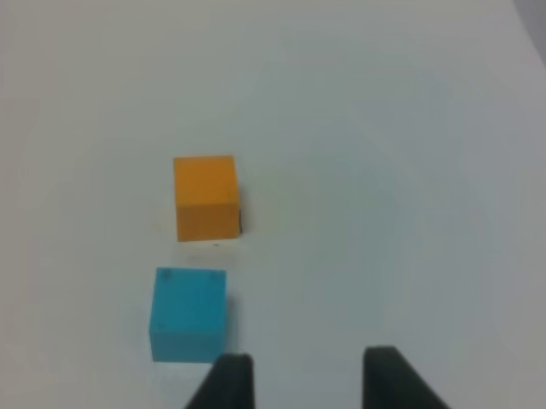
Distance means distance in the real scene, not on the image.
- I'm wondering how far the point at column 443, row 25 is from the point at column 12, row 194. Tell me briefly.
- Estimated: 408 mm.
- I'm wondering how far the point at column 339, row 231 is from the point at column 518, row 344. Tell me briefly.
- Estimated: 133 mm.
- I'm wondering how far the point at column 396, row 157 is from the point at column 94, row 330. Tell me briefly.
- Estimated: 254 mm.
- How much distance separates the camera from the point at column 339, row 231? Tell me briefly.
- 444 mm.
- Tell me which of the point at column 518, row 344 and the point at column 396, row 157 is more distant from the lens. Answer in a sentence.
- The farther one is the point at column 396, row 157.
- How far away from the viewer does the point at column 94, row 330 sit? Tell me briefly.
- Roughly 383 mm from the viewpoint.
